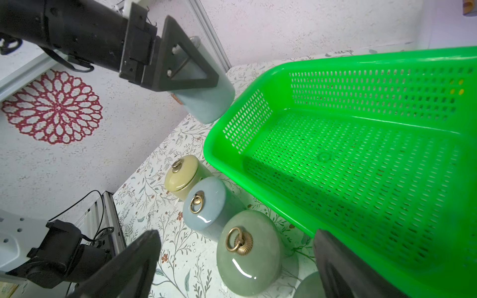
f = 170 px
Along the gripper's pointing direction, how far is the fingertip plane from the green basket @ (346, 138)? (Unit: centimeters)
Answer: 21.6cm
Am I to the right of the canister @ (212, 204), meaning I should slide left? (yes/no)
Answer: yes
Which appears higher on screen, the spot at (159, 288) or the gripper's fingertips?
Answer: the gripper's fingertips
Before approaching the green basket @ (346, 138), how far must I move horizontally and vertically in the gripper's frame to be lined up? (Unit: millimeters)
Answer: right 199mm, then down 36mm
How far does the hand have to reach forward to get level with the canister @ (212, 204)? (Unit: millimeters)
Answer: 120mm
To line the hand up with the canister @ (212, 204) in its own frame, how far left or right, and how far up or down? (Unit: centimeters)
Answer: left 3.6cm, then down 9.2cm
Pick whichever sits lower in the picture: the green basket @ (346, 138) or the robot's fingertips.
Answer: the robot's fingertips
